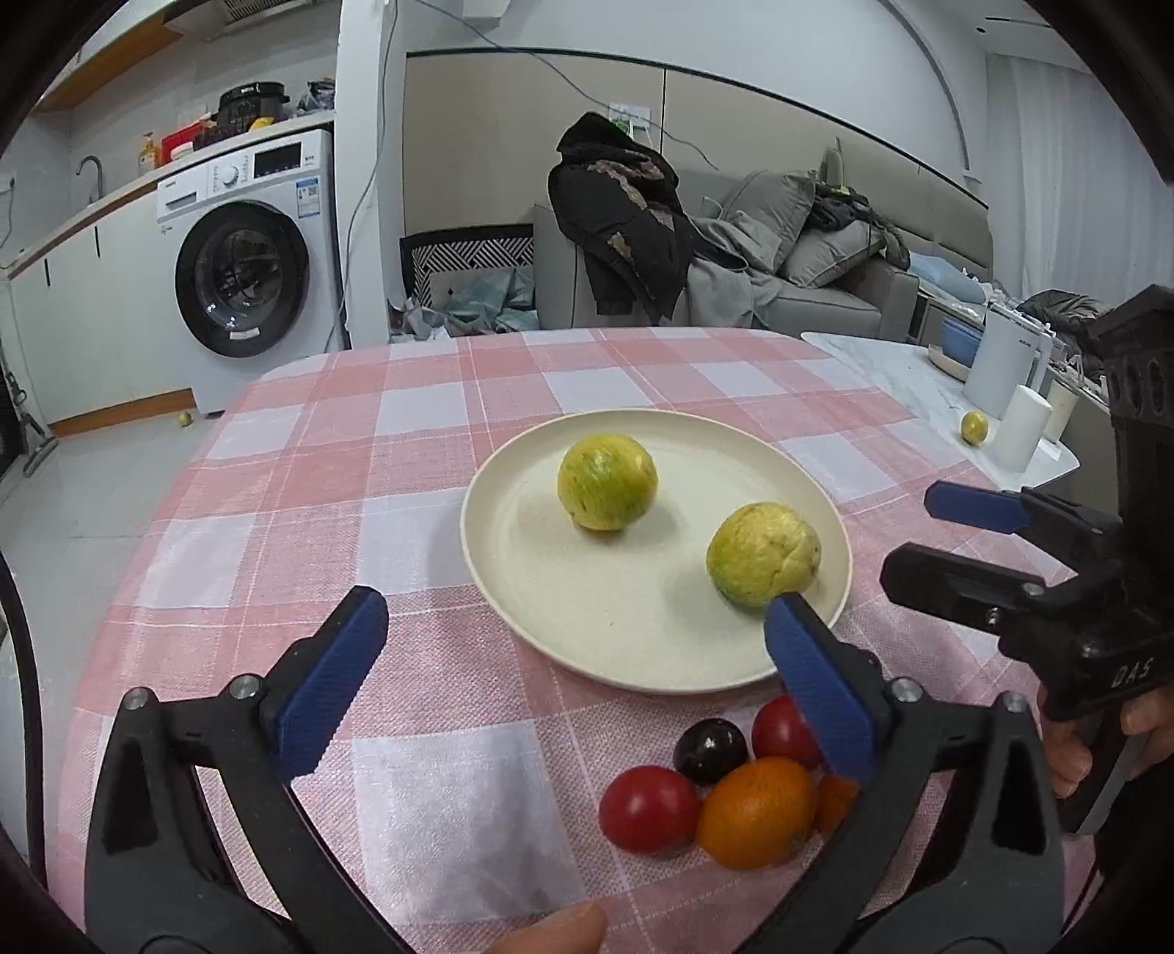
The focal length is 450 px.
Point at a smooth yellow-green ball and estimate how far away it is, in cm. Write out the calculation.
Location: (607, 481)
Endpoints: (565, 510), (647, 451)
Size in the image = √((647 - 565)² + (510 - 451)²) = 101 px
Real size ≈ 4.9 cm
Distance from the camera = focal length × real size / size in the image = 450 × 4.9 / 101 = 21.8 cm
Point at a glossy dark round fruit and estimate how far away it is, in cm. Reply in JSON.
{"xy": [711, 748], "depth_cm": 12.2}
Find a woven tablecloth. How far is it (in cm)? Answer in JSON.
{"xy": [410, 470], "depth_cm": 27.8}
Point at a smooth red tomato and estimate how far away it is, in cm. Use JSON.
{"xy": [649, 808], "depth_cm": 10.1}
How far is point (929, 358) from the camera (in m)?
0.880
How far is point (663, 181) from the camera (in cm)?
108.4
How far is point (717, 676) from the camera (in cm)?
16.3
